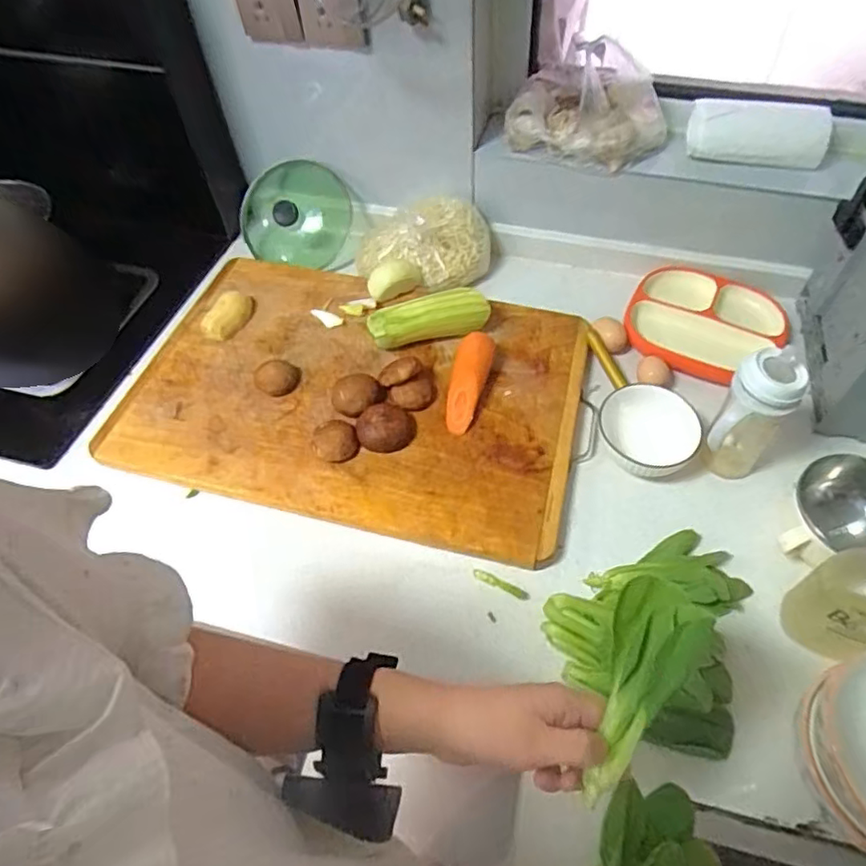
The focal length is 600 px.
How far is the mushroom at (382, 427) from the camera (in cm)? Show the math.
Edges: (355, 427), (416, 427)
Actual span: about 7.2 cm
Span in pixels = 416 - 355 = 61 px
Distance from the camera = focal length * actual span / span in pixels = 600 * 7.2 / 61 = 70.8 cm
